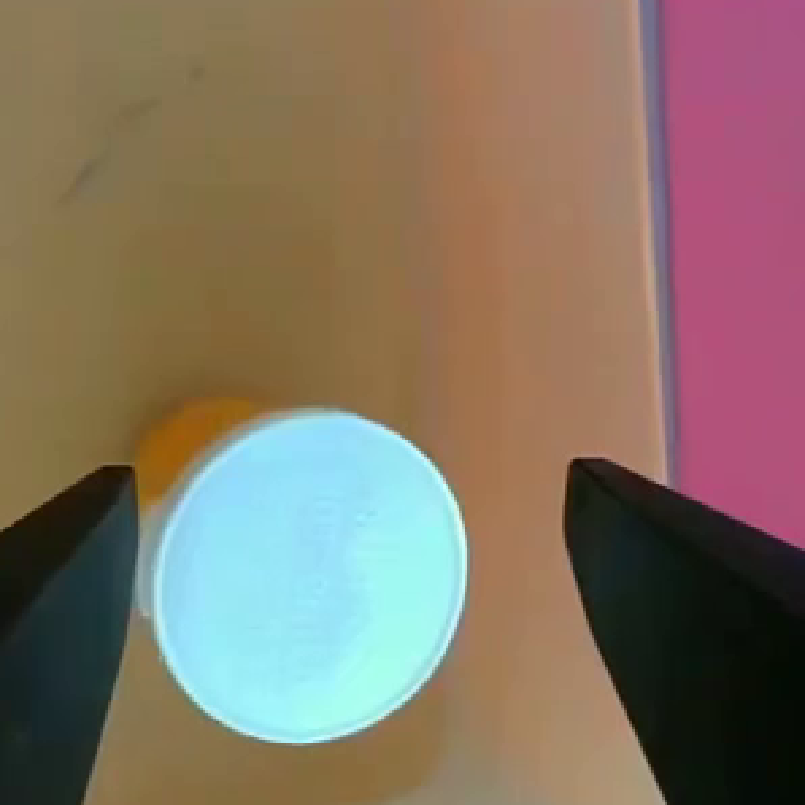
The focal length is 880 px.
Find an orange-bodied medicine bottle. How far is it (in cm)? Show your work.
Location: (303, 574)
Endpoints: (301, 409), (301, 744)
Size in the image = 744 - 409 = 335 px
True size: about 4.6 cm
Depth = focal length * true size / size in the image = 880 * 4.6 / 335 = 12.1 cm
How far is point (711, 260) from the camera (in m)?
0.21
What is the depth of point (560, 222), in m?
0.20
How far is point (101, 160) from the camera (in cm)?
17.4
